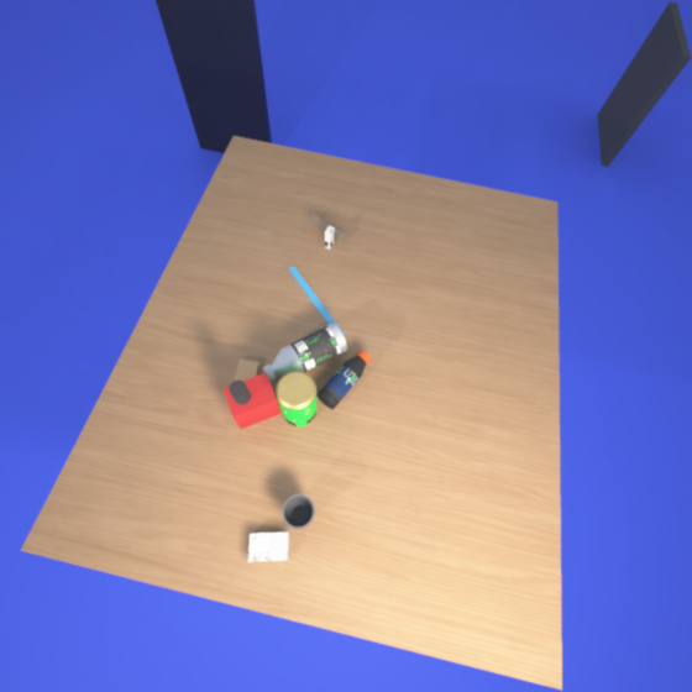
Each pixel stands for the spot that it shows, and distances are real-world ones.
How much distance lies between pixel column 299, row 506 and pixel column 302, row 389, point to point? 21 centimeters
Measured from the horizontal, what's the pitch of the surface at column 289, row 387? 0 degrees
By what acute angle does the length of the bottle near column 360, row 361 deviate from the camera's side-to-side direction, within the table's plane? 52 degrees
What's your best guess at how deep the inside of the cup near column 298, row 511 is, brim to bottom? 6 centimeters
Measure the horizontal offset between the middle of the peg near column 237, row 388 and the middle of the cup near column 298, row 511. 21 centimeters
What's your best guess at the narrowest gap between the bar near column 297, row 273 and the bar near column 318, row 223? 12 centimeters
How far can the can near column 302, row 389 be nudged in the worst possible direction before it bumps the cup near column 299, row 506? 12 centimeters
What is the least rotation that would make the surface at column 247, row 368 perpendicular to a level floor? 90 degrees
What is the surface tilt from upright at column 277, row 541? 90 degrees
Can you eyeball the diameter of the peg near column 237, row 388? 3 centimeters
